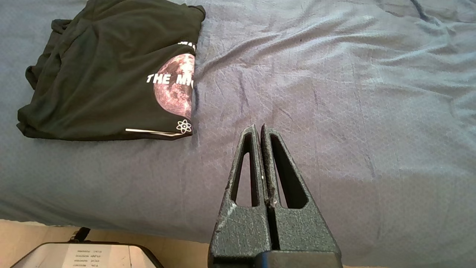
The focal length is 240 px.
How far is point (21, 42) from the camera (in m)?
0.446
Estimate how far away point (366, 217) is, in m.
0.295
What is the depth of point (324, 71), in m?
0.388
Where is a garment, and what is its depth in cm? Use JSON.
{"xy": [108, 70], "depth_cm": 38.7}
